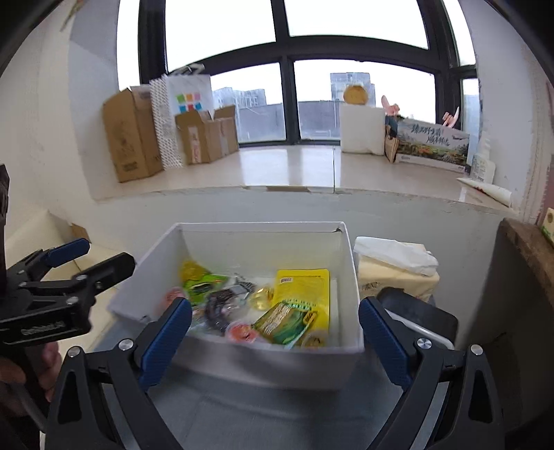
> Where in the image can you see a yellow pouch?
column 303, row 289
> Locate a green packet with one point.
column 286, row 324
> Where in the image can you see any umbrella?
No umbrella in view.
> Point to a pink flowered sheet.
Pink flowered sheet not visible.
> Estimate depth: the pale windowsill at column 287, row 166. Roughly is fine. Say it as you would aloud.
Twenty-two inches.
